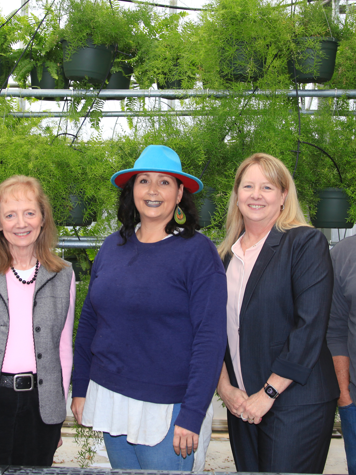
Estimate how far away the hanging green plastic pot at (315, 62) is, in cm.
250.2
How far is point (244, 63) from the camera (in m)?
2.482
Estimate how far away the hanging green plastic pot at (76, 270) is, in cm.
280.4
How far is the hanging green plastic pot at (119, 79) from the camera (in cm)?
287.5
